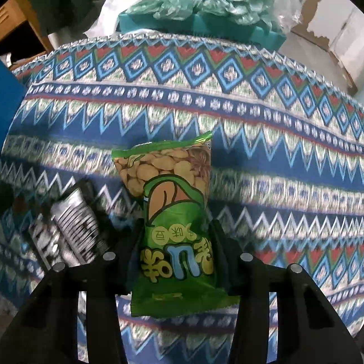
Question: What's the camera's distance to the patterned tablecloth seen at column 269, row 145, in inches? No need to be exact.
Answer: Around 6 inches

Question: From where this photo was taken, how far away is the spot at column 209, row 99, in inches? No need to be exact.
Answer: Around 6 inches

Question: What's the as-the-crow-flies distance from the spot at column 135, row 309 to the patterned tablecloth seen at column 269, row 145, in inches? No need to be exact.
Answer: Around 7 inches

Question: Give the depth of the spot at column 277, row 188 relative to the camera. (Unit: inches) No need to be exact.
Answer: Around 6 inches

Question: Pick the farther one: the spot at column 135, row 309 or the spot at column 64, row 60.
Answer: The spot at column 64, row 60

Question: What's the 3D distance the spot at column 79, row 169 to the spot at column 64, row 60, in inches? No need to be exact.
Answer: Around 7 inches

Question: The spot at column 298, row 131 — depth, in inches? No need to be exact.
Answer: Around 6 inches

